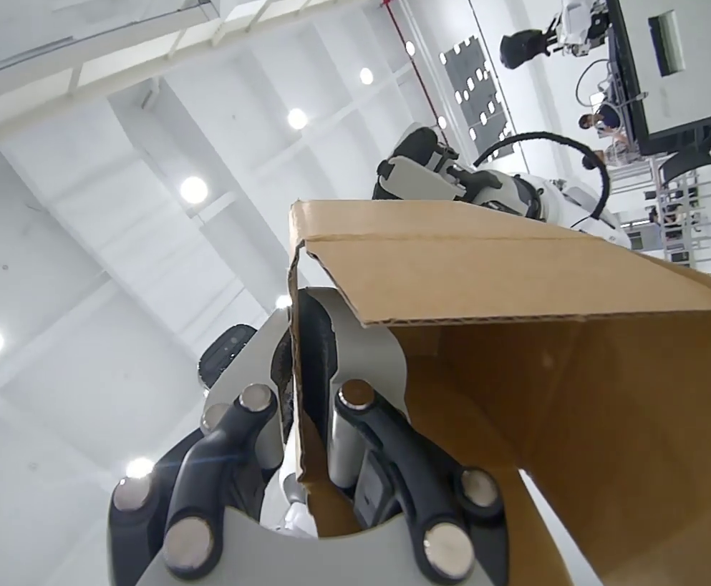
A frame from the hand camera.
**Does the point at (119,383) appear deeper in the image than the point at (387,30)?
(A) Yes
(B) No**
(B) No

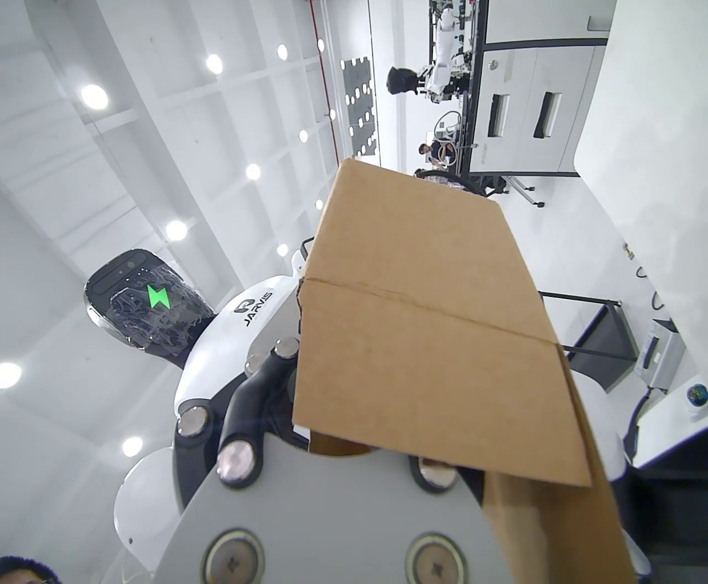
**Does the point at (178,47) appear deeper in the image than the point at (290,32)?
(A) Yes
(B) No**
(B) No

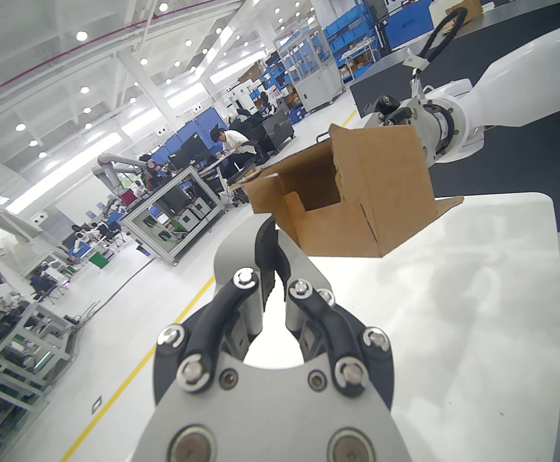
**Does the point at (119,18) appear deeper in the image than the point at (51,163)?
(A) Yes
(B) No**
(B) No

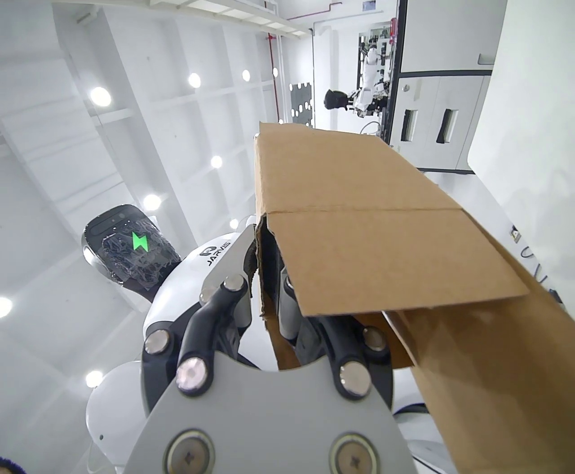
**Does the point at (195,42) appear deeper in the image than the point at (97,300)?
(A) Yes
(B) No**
(A) Yes

